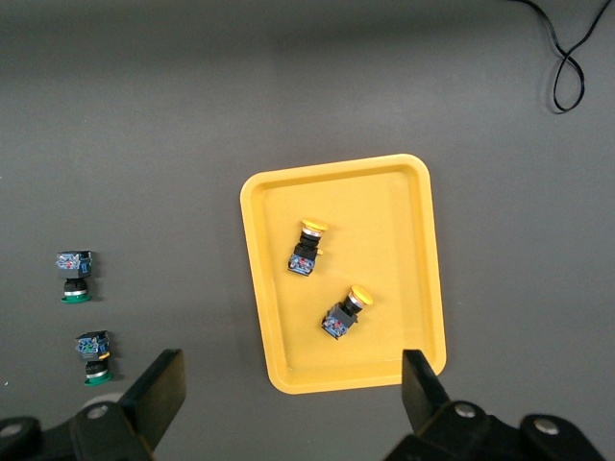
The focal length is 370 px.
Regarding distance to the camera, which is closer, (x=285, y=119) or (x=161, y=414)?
(x=161, y=414)

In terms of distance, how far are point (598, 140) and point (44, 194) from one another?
2.684 feet

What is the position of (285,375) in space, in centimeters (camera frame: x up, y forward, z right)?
(-21.9, 56.7, -3.7)

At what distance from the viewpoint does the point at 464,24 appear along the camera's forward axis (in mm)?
502

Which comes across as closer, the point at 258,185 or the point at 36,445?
the point at 36,445

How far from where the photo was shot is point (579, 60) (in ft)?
1.636

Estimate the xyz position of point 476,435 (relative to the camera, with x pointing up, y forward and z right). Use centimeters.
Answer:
(-5.2, 9.4, 4.2)

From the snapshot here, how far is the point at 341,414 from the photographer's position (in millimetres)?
590

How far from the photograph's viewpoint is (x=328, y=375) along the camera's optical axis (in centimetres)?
56.5

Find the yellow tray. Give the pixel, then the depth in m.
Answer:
[404,251], 0.546 m

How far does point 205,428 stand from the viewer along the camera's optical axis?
0.609 metres

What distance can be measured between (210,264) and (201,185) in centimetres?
12.1

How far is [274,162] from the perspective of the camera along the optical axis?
54.4cm

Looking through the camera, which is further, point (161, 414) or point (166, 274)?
point (166, 274)

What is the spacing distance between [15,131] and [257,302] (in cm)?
45.3

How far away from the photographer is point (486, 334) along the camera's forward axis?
557 mm

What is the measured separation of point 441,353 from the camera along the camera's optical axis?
0.537m

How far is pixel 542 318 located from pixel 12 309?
2.740 feet
